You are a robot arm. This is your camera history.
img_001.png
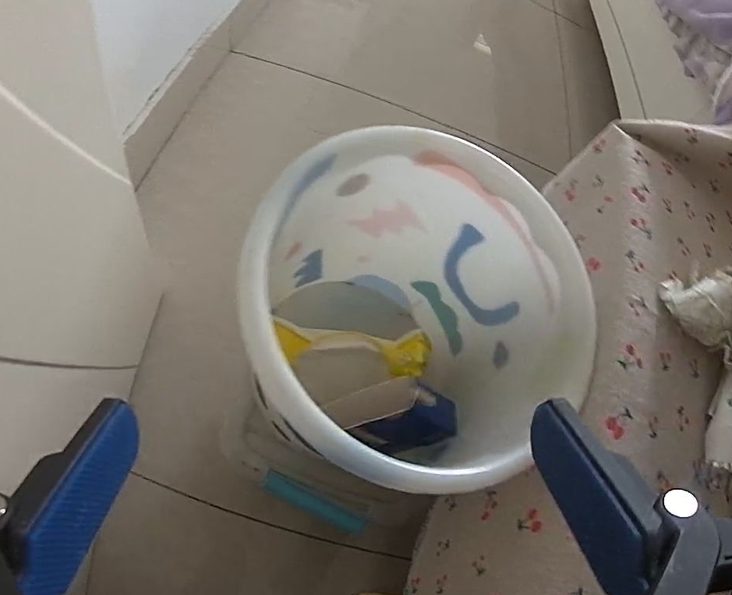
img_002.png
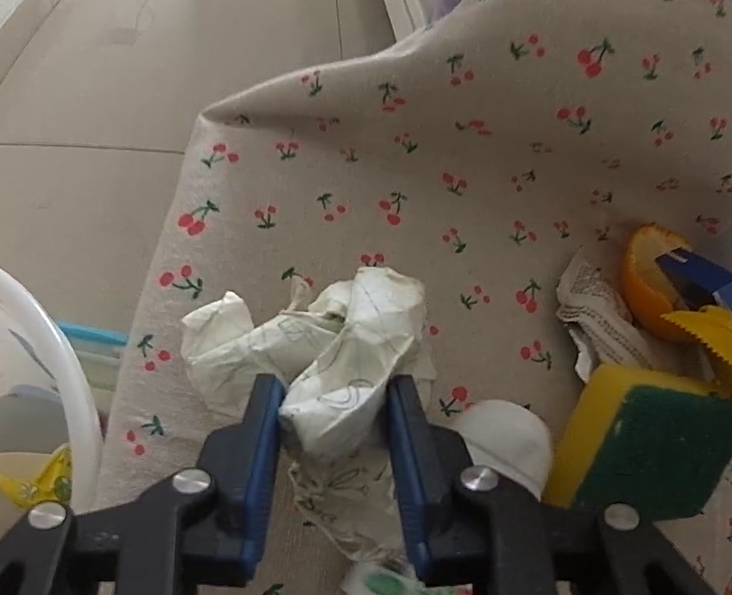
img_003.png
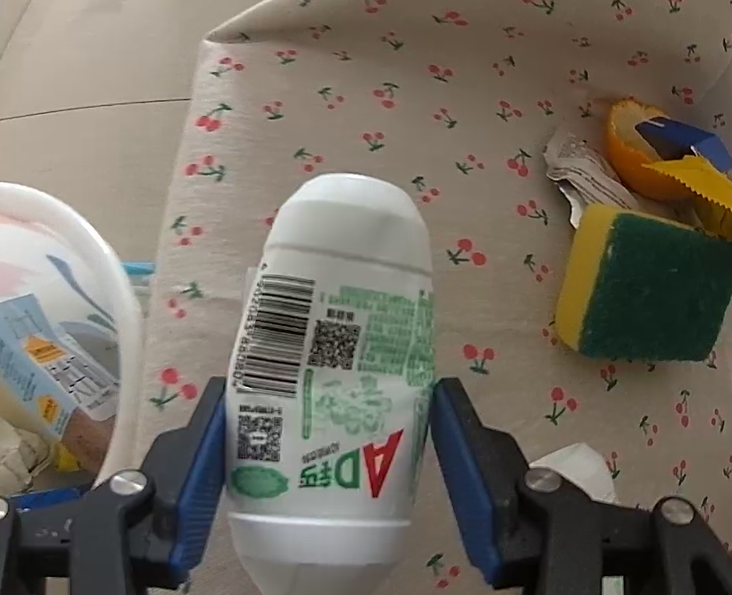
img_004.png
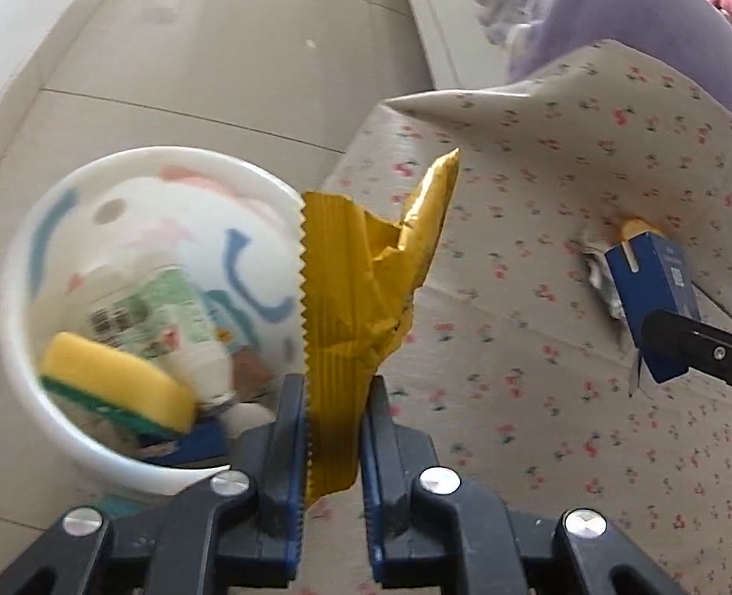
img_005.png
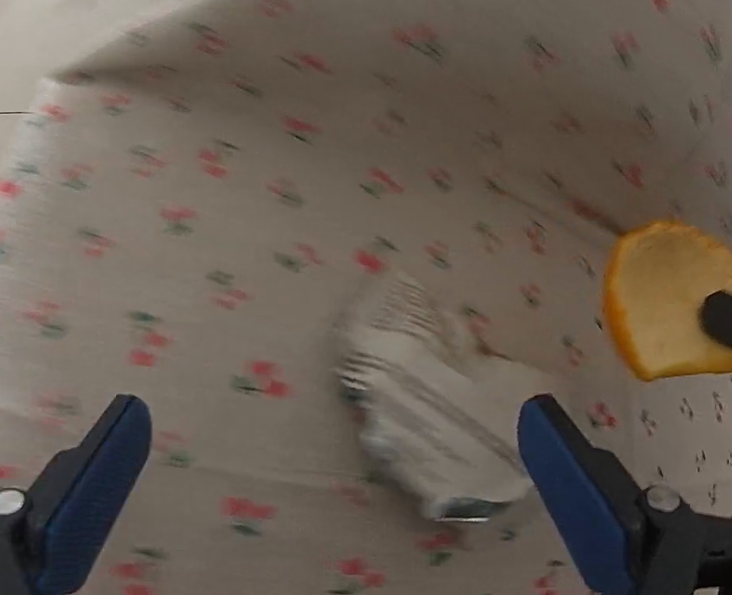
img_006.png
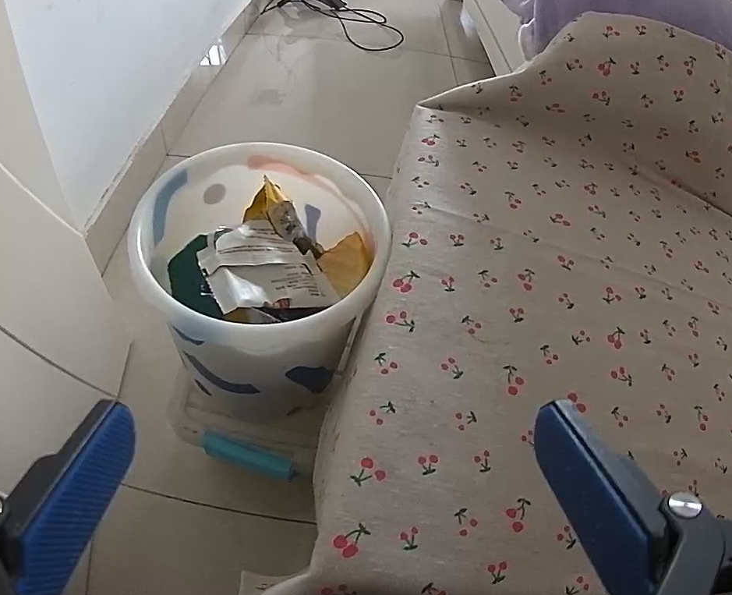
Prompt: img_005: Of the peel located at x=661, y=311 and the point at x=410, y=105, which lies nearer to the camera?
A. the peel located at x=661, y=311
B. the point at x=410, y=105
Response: A

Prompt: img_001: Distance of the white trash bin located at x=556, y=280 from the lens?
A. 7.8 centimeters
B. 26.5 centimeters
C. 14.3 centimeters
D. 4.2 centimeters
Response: B

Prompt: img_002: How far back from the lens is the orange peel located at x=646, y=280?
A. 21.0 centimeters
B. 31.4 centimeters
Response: A

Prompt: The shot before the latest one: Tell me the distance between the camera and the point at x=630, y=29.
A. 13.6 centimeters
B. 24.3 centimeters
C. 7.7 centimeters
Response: A

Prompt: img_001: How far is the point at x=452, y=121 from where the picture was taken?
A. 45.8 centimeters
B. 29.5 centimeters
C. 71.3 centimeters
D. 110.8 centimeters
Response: C

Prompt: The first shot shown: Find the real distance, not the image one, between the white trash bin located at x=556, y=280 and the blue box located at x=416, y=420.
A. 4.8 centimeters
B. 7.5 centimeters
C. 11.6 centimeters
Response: C

